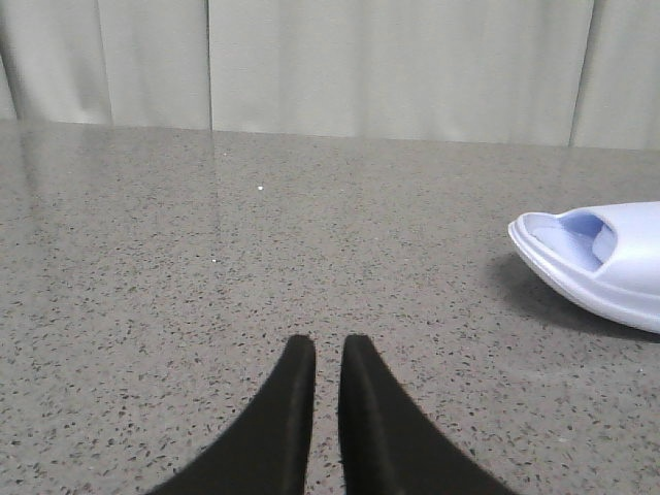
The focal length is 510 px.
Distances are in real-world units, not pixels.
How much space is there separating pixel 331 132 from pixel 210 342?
41.1cm

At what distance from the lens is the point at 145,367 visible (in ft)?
0.77

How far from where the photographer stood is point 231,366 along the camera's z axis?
0.24 meters

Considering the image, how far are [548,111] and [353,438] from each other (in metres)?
0.61

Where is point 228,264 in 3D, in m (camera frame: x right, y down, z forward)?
(-0.065, 0.024, 0.324)

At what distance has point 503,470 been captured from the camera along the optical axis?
0.630 ft

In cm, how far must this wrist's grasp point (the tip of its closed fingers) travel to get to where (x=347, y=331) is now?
15.1

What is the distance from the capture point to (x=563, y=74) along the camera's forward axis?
0.59 meters

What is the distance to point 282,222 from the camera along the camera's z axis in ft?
1.27

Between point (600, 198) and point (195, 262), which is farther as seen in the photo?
point (600, 198)

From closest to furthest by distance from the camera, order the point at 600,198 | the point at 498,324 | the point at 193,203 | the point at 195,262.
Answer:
1. the point at 498,324
2. the point at 195,262
3. the point at 193,203
4. the point at 600,198

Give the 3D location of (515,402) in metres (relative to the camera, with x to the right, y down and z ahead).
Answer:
(0.081, 0.077, 0.224)

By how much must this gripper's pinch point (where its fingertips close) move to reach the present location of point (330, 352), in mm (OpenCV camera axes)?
(0, 28, 133)

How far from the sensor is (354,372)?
0.309 ft

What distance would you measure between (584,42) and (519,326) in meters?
0.44

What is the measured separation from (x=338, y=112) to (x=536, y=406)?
45.2 cm

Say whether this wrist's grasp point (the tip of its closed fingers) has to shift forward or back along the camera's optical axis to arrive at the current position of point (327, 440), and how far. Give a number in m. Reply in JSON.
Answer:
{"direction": "forward", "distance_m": 0.084}

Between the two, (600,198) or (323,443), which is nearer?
(323,443)

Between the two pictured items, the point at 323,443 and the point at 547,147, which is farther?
the point at 547,147

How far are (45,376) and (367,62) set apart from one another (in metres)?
0.48

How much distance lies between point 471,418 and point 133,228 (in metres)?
0.26

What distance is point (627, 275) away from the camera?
0.25m

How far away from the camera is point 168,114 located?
2.012 feet

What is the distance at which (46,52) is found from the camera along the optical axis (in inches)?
23.39

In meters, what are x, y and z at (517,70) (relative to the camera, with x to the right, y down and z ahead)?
(0.216, -0.181, 0.592)

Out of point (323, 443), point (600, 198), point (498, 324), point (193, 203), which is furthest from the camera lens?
point (600, 198)

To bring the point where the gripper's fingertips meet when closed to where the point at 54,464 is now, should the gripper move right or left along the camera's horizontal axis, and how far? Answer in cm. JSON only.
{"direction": "left", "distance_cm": 10.0}
